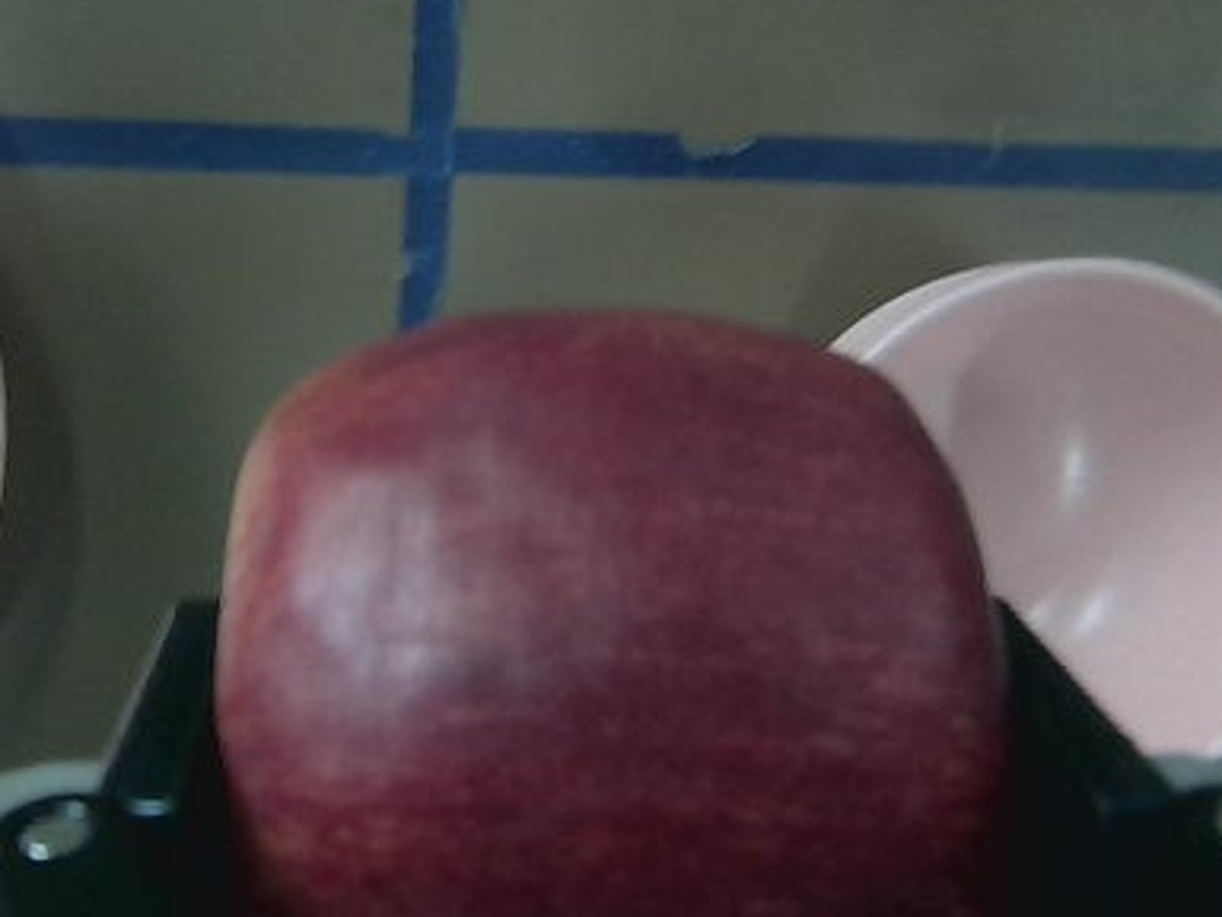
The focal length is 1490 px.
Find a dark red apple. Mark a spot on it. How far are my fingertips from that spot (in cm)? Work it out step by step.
Where the fingertips would meet: pixel (588, 664), depth ≈ 15.9 cm
Dark red apple: pixel (615, 689), depth ≈ 11.7 cm
Forward = object depth − fingertip depth = 11.7 − 15.9 = -4.2 cm
Right of the fingertips ≈ -0.1 cm
Down from the fingertips ≈ -0.8 cm
Straight-line distance = √(forward² + right² + down²) = √((-4.2)² + (-0.1)² + (-0.8)²) = 4.3 cm
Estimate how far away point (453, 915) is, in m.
0.12
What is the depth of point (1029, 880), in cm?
12.6
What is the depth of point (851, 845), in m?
0.12
